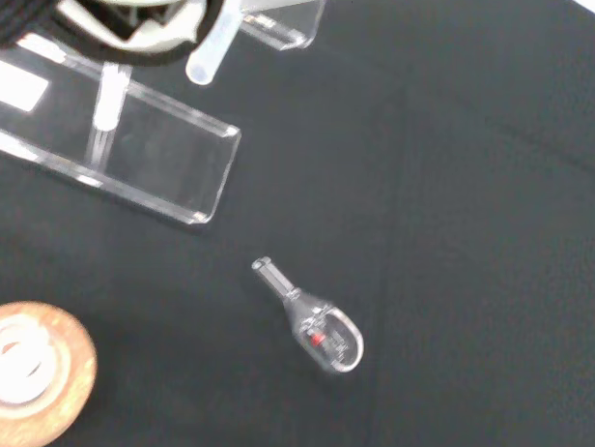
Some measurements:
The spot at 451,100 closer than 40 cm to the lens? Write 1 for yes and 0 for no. 0
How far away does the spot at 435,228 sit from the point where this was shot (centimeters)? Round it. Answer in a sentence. The camera is 56 cm from the spot at 435,228.
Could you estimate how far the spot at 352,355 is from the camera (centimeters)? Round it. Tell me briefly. Around 44 cm.
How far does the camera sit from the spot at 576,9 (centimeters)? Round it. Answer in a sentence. It's about 88 cm away.
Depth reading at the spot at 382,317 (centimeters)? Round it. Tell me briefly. About 48 cm from the camera.
